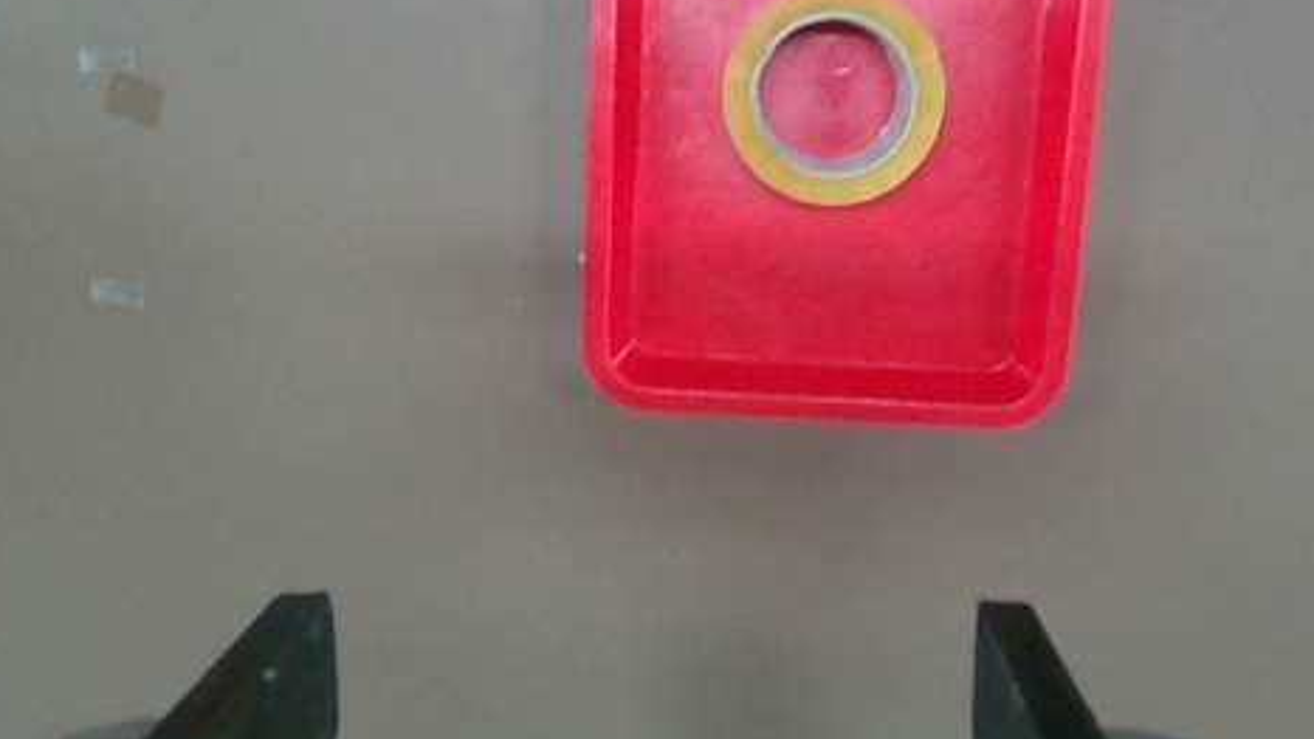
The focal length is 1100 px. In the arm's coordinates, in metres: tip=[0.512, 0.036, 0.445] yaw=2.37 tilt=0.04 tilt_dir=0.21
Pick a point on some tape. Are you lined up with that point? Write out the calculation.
Tape: at (847, 181)
Going straight down, the gripper lands at: (725, 220)
Offset right in the picture ≈ 0.066 m
Offset up in the picture ≈ 0.022 m
Picture right, in the arm's axes = (cos(yaw), sin(yaw)) = (cos(2.37), sin(2.37)) = (-0.717, 0.697)
Picture up, in the arm's axes = (-sin(yaw), cos(yaw)) = (-0.697, -0.717)
Move = offset right × picture right + offset up × picture up = 0.066 × (-0.717, 0.697) + 0.022 × (-0.697, -0.717) = (-0.063, 0.030) m
New position = tip + move = (0.512, 0.036) + (-0.063, 0.030) = (0.449, 0.066) m
Distance to move = √((-0.063)² + 0.030²) = 0.070 m
Lined up (within 0.02 m)? 0.070 ≥ 0.02, so no
